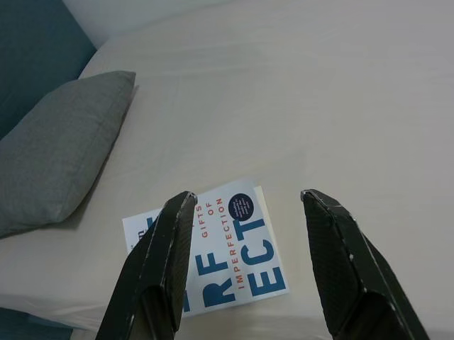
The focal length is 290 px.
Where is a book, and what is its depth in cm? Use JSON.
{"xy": [212, 245], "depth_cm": 36.5}
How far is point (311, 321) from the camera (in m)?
0.318
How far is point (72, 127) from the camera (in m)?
0.544
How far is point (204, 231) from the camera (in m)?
0.374
